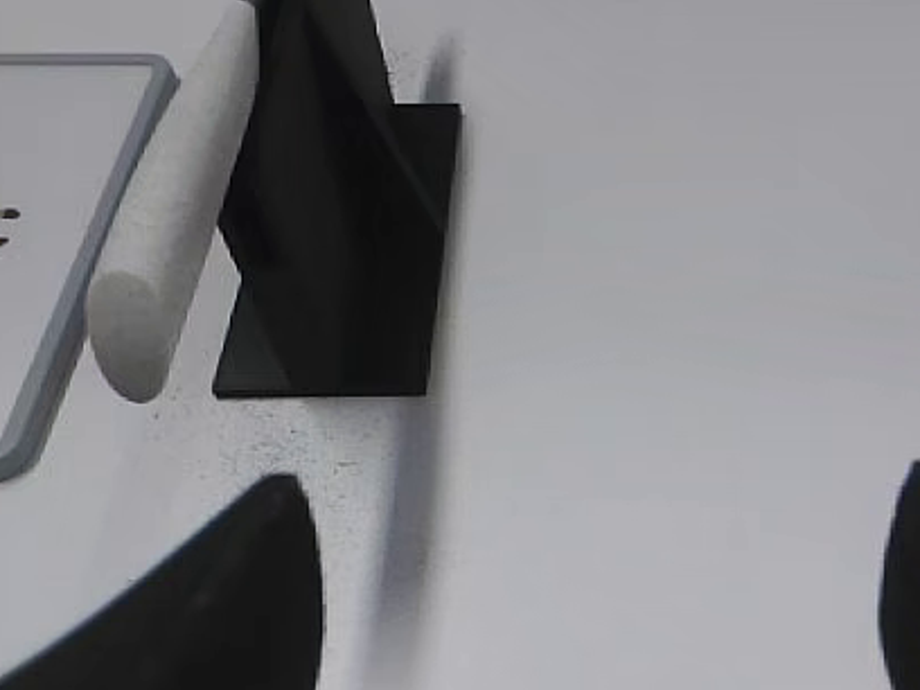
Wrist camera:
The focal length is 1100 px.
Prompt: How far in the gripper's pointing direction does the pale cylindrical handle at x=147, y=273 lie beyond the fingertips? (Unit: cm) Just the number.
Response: 13.7

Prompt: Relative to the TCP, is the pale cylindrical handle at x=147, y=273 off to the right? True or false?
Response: False

